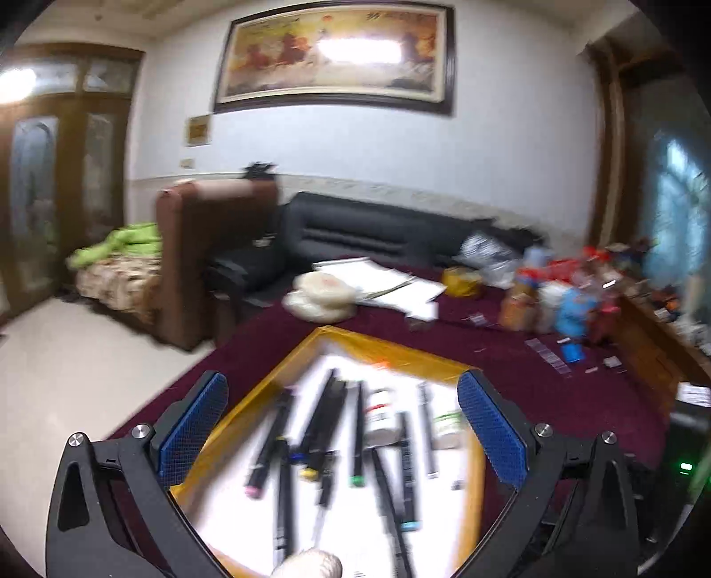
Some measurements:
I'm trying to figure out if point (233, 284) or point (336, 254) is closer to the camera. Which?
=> point (233, 284)
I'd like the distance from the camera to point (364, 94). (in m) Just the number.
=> 1.50
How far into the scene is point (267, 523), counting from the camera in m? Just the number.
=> 0.15
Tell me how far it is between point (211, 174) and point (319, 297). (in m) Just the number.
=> 2.14
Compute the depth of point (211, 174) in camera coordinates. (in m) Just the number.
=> 2.00
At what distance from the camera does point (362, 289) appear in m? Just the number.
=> 0.56
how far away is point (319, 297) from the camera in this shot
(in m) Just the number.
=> 0.46
